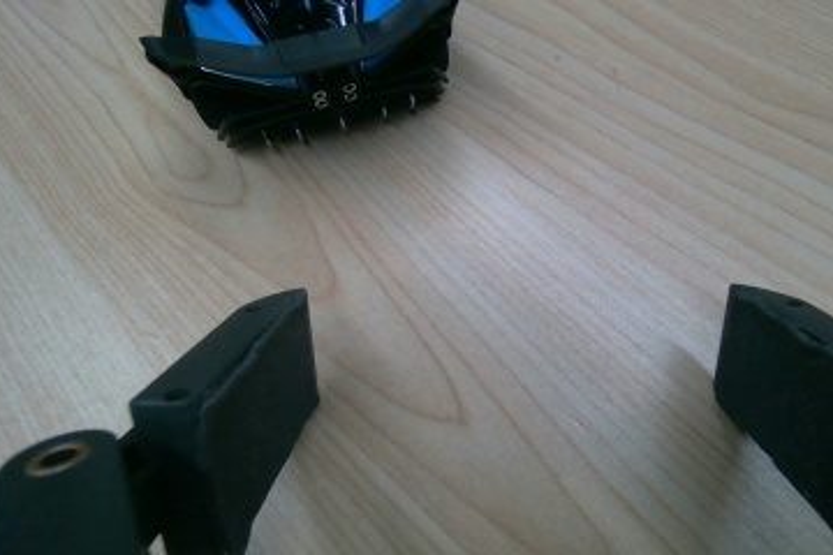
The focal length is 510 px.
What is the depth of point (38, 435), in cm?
9.7
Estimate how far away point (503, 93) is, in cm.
14.3
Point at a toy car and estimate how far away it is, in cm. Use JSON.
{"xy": [301, 63], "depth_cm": 11.0}
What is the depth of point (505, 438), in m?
0.10
